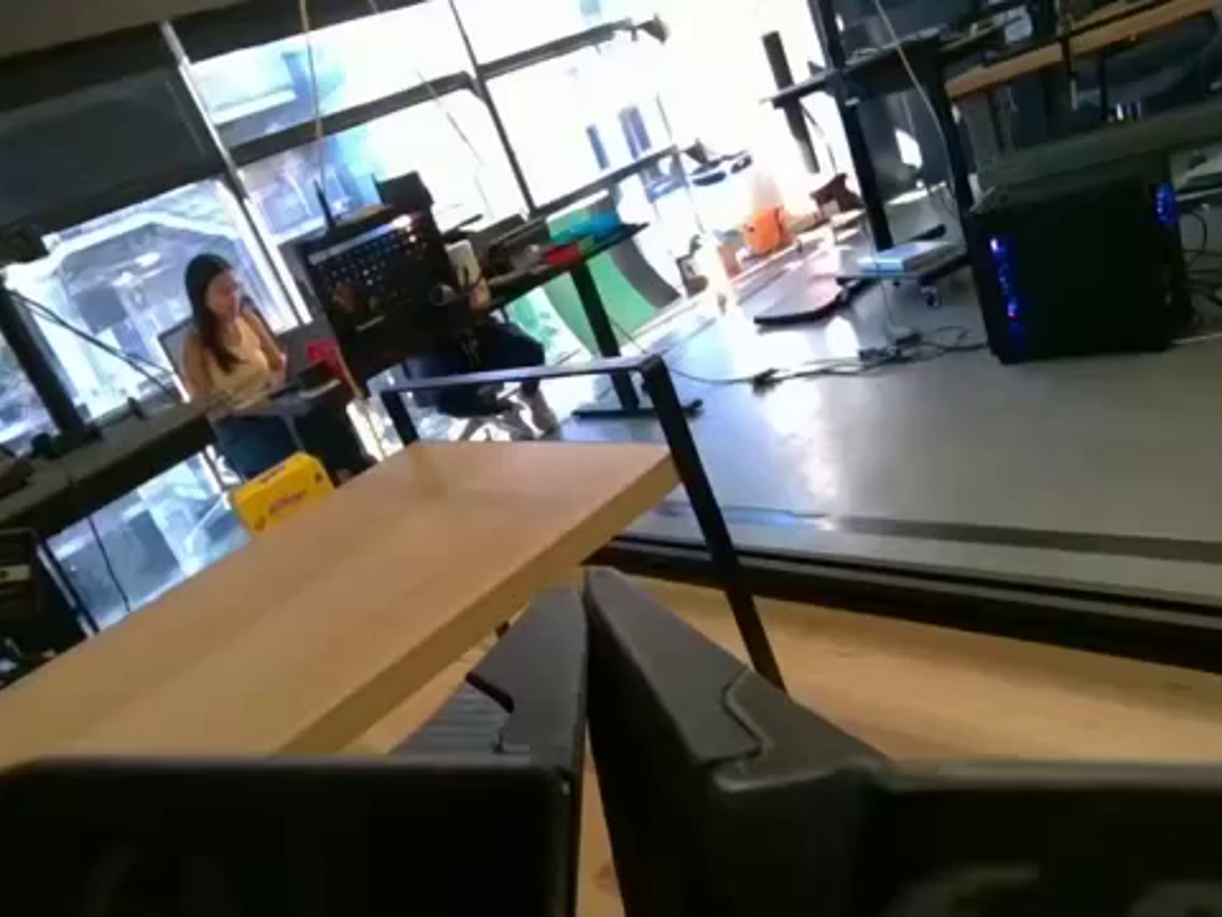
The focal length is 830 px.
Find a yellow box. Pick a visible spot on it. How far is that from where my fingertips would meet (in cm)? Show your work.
Where the fingertips would meet: at (580, 600), depth ≈ 10.9 cm
Yellow box: at (294, 485), depth ≈ 65.7 cm
Ahead = object depth − fingertip depth = 65.7 − 10.9 = 54.8 cm
Right of the fingertips ≈ -17.5 cm
Down from the fingertips ≈ 0.1 cm
Straight-line distance = √(ahead² + right² + down²) = √(54.8² + (-17.5)² + 0.1²) = 57.5 cm
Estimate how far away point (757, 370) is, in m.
2.72
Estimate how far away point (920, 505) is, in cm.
168.2
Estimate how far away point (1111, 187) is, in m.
1.85
